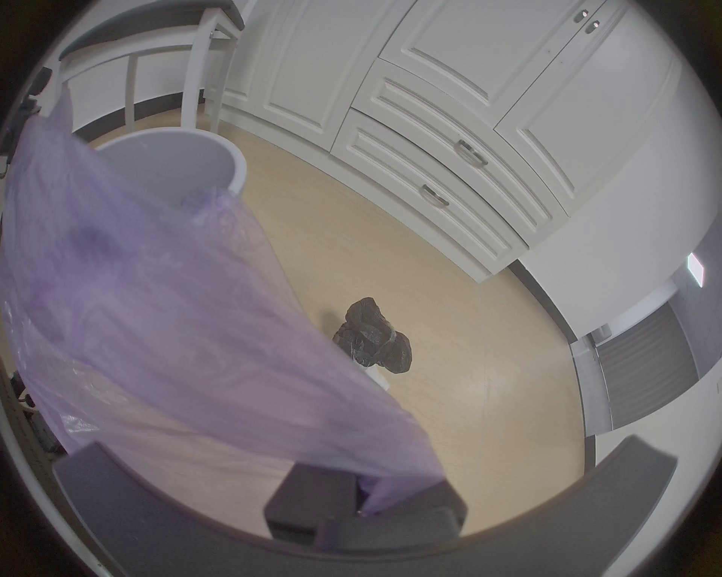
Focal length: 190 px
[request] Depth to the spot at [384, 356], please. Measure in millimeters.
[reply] 227 millimeters
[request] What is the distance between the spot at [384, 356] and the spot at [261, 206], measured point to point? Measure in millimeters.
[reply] 471 millimeters
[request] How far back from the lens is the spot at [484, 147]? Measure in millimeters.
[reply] 431 millimeters
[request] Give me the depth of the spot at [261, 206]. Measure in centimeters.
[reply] 45.1 centimeters
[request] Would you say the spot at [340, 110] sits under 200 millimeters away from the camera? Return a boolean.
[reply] False
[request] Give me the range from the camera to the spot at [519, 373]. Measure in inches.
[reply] 23.3 inches
